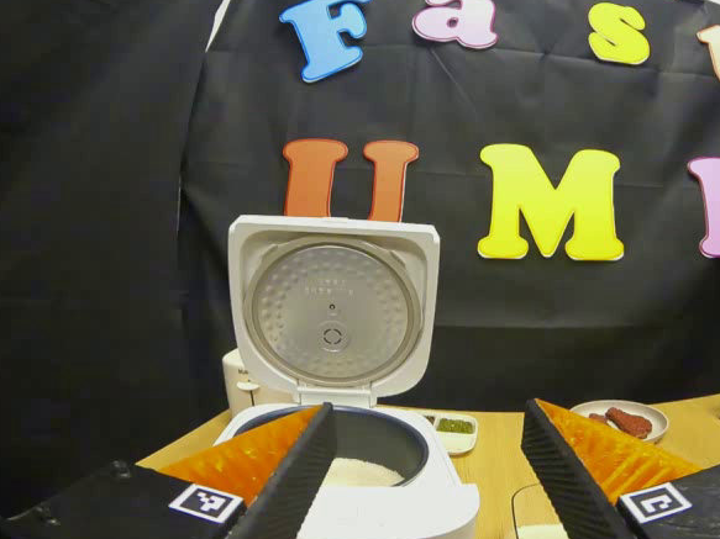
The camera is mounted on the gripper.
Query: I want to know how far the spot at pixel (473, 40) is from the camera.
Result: 785 millimeters
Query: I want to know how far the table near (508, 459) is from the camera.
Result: 520 millimeters
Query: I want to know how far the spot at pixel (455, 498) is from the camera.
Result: 222 millimeters
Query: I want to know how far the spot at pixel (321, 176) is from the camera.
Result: 865 millimeters
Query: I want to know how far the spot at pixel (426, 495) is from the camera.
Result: 230 millimeters
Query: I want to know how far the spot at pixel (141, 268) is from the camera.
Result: 809 millimeters
